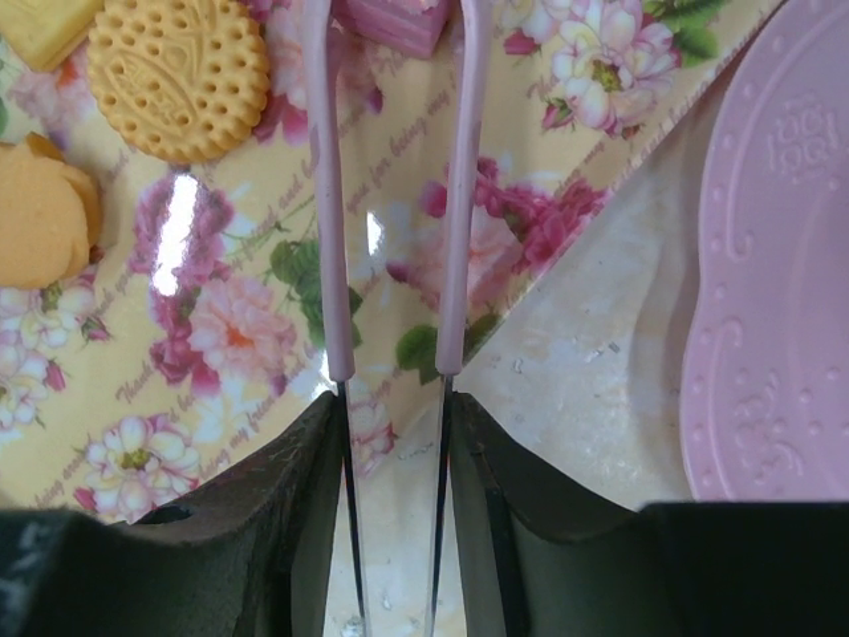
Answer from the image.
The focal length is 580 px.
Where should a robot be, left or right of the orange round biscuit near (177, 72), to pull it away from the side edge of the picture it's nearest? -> right
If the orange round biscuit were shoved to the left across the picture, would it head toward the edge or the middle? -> the edge
